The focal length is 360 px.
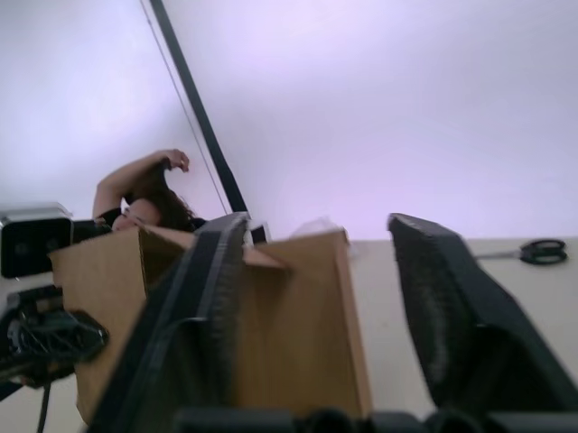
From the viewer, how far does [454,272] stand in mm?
69

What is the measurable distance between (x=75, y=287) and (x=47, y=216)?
0.067 m

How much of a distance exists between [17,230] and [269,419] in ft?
0.755

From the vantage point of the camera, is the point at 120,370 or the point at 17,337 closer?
the point at 120,370

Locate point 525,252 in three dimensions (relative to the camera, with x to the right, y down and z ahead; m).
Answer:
(0.330, 0.053, 0.496)

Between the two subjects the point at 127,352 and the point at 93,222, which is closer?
the point at 127,352

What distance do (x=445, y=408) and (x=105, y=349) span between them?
0.159m

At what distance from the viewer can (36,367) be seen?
0.665ft

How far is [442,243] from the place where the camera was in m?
0.075

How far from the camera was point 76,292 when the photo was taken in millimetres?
196

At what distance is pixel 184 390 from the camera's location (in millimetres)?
75

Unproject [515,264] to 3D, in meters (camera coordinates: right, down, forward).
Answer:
(0.304, 0.068, 0.478)

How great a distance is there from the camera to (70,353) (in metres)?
0.185

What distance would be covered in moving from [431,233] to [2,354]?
251mm

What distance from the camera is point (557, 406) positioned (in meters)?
0.061

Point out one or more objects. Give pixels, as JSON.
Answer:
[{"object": "box", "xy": [298, 325]}]

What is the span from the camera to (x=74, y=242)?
243 millimetres
